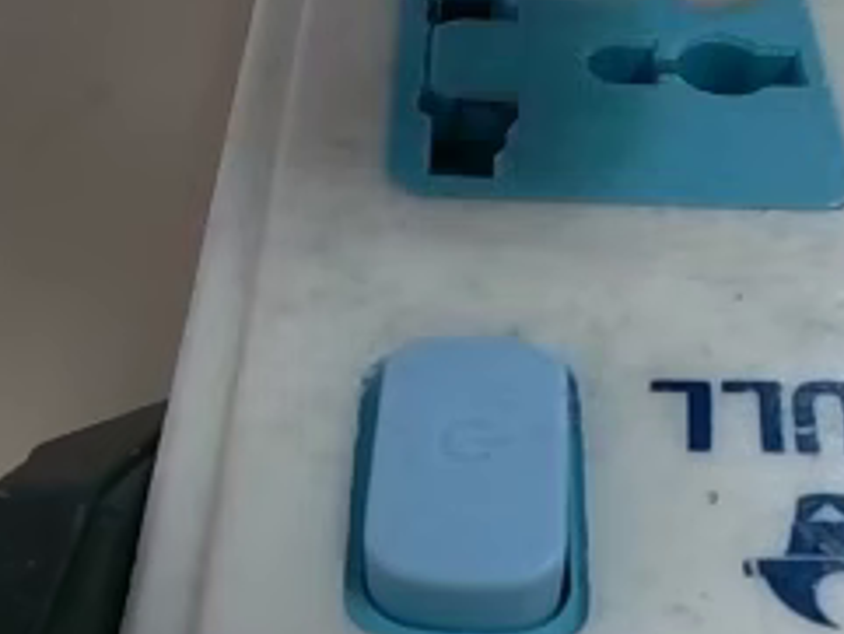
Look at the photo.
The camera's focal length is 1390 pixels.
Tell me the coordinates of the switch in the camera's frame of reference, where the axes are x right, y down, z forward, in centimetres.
(0.0, 0.9, 7.3)
